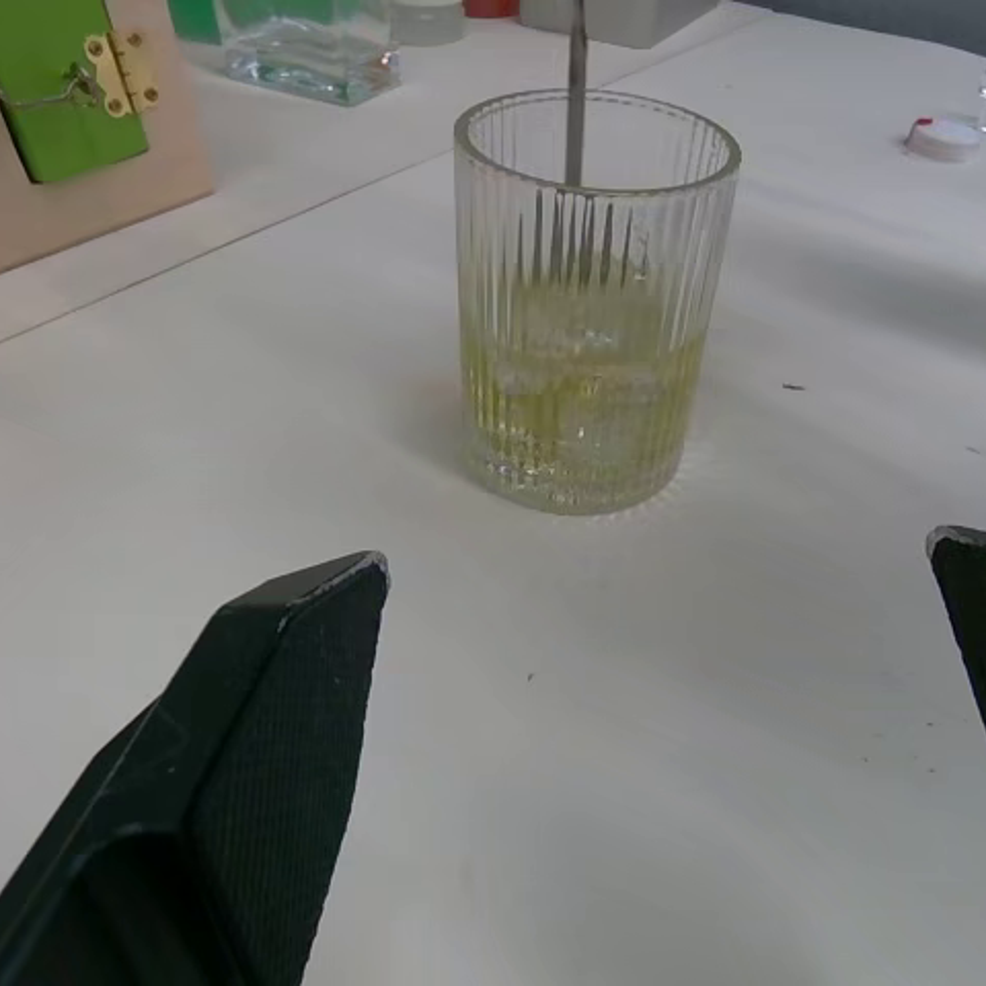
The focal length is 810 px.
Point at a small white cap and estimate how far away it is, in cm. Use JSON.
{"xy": [939, 138], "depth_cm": 44.8}
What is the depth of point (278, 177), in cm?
38.3
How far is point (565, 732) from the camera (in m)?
0.181
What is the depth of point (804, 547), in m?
0.228
